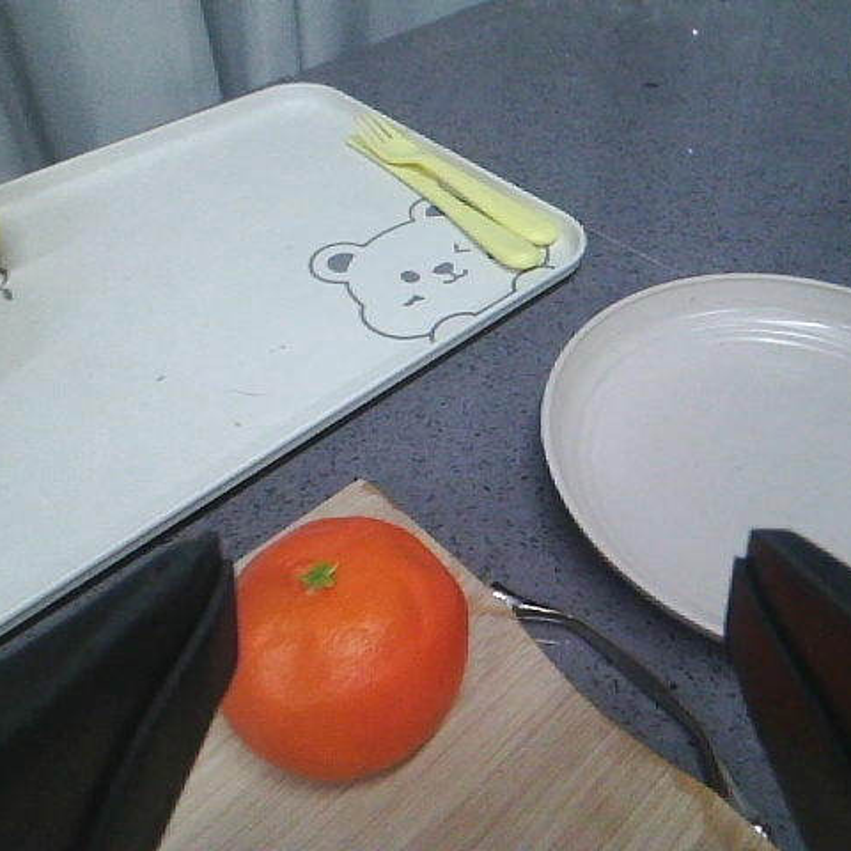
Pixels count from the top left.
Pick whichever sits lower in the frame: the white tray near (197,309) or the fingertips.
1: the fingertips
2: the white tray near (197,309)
1
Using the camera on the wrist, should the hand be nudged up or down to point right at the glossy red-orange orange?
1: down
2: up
1
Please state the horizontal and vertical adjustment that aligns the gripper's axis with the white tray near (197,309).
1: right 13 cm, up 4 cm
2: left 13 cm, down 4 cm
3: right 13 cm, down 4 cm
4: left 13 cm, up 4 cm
2
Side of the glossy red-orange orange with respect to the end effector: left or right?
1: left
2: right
1
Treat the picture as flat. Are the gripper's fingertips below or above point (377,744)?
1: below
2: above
2
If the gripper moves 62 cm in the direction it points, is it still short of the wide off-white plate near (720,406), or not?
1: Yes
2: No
2
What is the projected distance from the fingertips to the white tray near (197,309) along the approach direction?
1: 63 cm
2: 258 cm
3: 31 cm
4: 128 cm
3
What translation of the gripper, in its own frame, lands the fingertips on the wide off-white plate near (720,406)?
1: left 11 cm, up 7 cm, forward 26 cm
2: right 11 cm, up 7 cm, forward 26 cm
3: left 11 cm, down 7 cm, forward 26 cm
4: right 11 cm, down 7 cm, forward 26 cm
4
